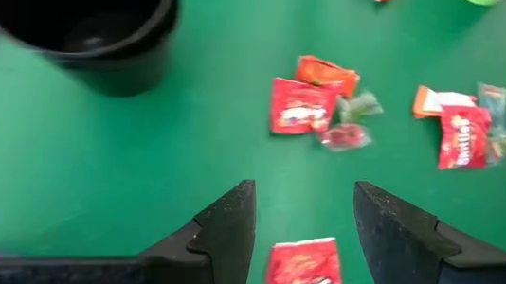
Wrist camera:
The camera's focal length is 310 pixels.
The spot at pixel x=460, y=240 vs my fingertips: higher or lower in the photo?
Lower.
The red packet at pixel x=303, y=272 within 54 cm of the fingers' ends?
Yes.
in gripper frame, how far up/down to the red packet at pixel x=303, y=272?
Down by 18.0 cm.
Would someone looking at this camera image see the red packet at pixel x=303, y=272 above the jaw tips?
No.
